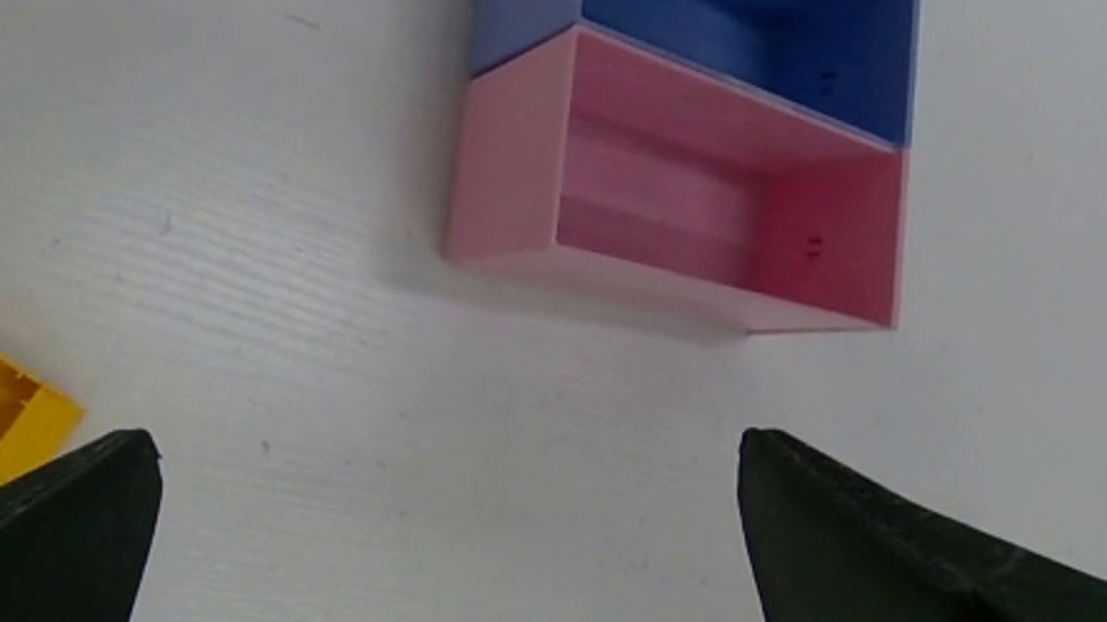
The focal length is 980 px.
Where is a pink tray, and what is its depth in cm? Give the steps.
Position in the image: (630, 176)
Opposite edges: (464, 133), (900, 232)
Apparent size = √((900 − 464)² + (232 − 133)²) = 447 px
Actual size ≈ 17.8 cm
Depth = focal length × actual size / apparent size = 980 × 17.8 / 447 = 39.0 cm
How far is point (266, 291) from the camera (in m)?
0.33
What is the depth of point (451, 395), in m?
0.37
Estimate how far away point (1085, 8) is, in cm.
60.5
